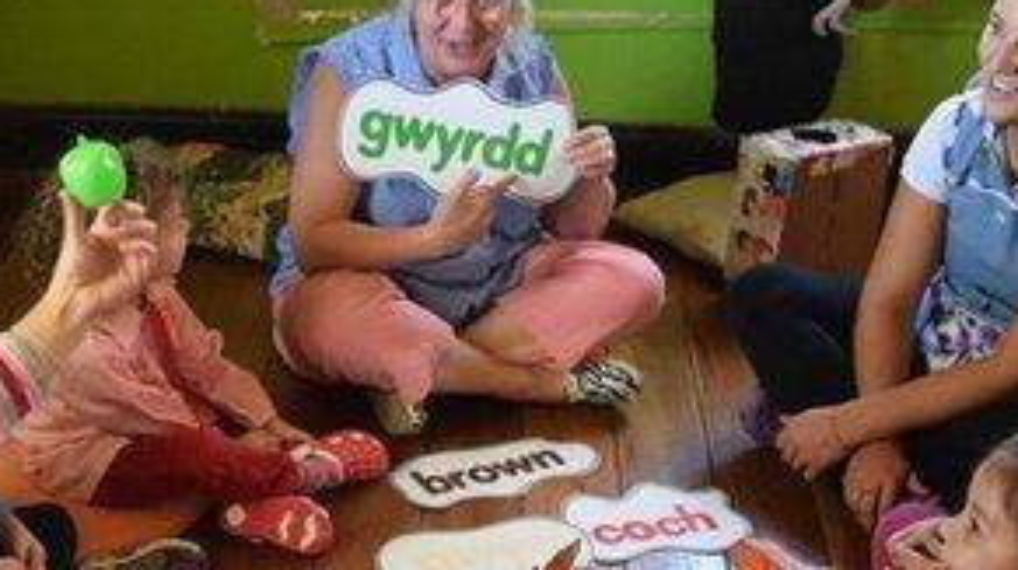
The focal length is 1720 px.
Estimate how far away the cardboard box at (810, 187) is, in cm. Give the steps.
Endpoints: (734, 196), (891, 196)
Physical size ≈ 25.4 cm
Apparent size = 891 - 734 = 157 px
Depth = focal length · physical size / apparent size = 1720 · 25.4 / 157 = 278.3 cm
